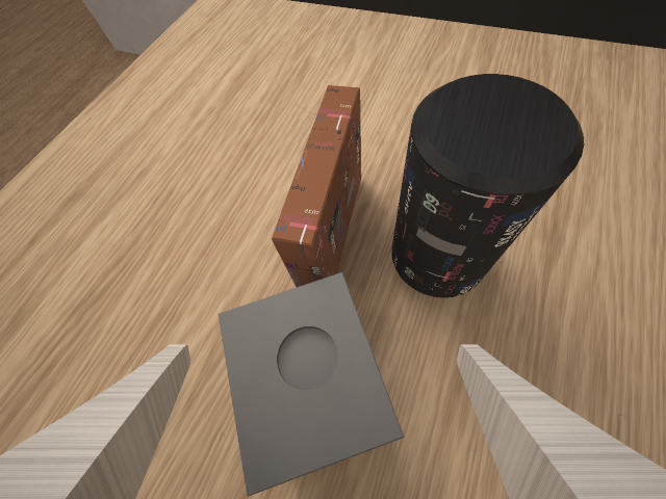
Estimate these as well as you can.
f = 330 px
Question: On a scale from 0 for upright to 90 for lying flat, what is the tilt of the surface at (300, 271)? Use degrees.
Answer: 0

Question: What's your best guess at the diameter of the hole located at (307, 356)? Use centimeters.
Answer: 2.7

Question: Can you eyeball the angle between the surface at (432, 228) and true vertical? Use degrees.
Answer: 0

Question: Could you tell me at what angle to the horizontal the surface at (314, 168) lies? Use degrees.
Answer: 0

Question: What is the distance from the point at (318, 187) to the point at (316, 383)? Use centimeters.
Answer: 9.3

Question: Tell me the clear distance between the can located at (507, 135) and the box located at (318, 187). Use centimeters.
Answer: 3.5

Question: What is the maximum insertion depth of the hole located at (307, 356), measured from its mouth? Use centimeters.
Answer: 0.3

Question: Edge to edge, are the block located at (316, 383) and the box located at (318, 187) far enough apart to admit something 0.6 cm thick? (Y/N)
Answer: Y

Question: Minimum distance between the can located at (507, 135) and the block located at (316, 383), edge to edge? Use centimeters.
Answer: 4.4

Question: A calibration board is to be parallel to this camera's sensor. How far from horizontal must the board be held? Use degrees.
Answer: 28

